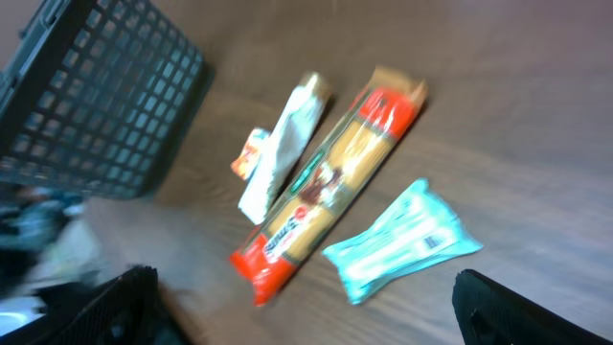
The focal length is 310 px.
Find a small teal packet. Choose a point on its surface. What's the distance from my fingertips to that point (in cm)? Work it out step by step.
Where the fingertips would meet: pixel (303, 285), depth ~ 9.5 cm
Small teal packet: pixel (416, 236), depth ~ 29.0 cm
Forward = object depth - fingertip depth = 29.0 - 9.5 = 19.5 cm
Right of the fingertips ~ 10.5 cm
Down from the fingertips ~ 2.6 cm
Distance = sqrt(forward**2 + right**2 + down**2) = sqrt(19.5**2 + 10.5**2 + 2.6**2) = 22.3 cm
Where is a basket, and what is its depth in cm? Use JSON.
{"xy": [105, 80], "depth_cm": 51.4}
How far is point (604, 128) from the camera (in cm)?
26.0
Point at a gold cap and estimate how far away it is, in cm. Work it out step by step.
Location: (313, 81)
Edges: (303, 75), (330, 93)
Size in pixels = sqrt((330 - 303)**2 + (93 - 75)**2) = 32 px
Real size ~ 4.4 cm
Depth = focal length * real size / size in pixels = 310 * 4.4 / 32 = 42.6 cm
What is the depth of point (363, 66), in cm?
44.2
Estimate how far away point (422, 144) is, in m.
0.35
